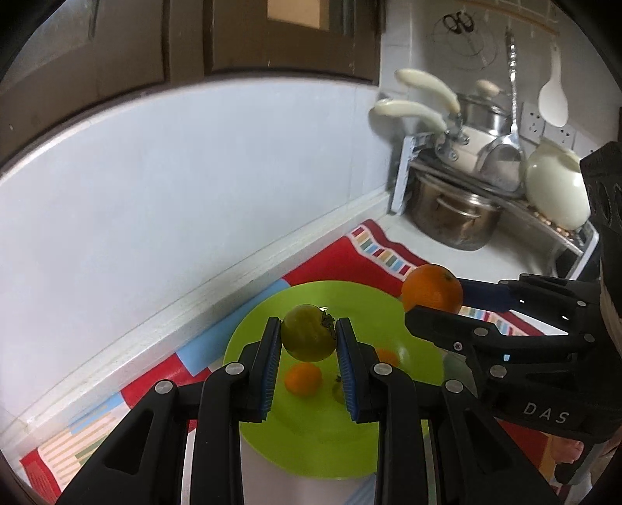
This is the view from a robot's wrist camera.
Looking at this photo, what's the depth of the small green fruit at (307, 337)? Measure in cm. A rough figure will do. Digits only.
10
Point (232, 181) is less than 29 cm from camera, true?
Yes
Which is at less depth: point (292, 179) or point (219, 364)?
point (219, 364)
